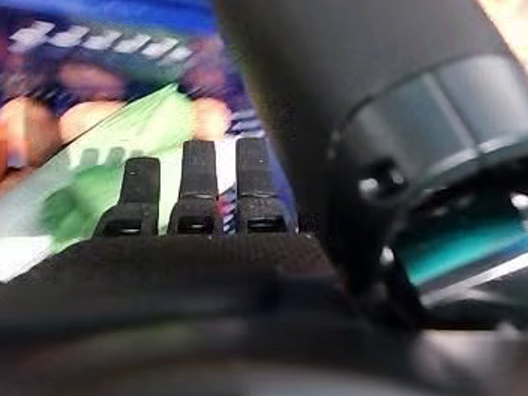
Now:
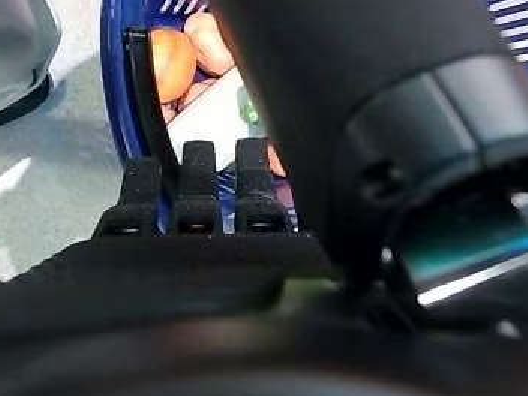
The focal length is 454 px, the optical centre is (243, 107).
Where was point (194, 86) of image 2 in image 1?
[5, 180]
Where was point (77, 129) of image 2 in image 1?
out of view
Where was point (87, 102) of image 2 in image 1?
out of view
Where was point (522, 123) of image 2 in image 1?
on the gripper
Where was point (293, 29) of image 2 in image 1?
on the gripper
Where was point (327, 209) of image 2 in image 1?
on the gripper
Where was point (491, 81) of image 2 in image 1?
on the gripper
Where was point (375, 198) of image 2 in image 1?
on the gripper
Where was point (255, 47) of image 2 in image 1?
on the gripper
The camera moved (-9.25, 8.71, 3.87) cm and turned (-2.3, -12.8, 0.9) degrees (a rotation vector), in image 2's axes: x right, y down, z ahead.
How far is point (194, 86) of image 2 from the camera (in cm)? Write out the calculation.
Same point in image 1: (5, 180)
Lens distortion: small
Without the rotation = (5, 180) rotated by (2.3, 12.8, -0.9) degrees = (124, 159)
Shift in y = 159 − 86 = 73 px
Pixels from centre = 159 − 107 = 52 px
Depth = (focal length × move down − pixels from centre × move ahead) ÷ shift = (454 × 8.71 − 52 × 3.87) ÷ 73 = (3954.34 − 201.24) ÷ 73 = 3753.1 ÷ 73 = 51.4 cm
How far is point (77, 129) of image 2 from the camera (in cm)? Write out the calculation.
Same point in image 1: out of view, so can't triangulate
Depth ≈ 55.3 cm
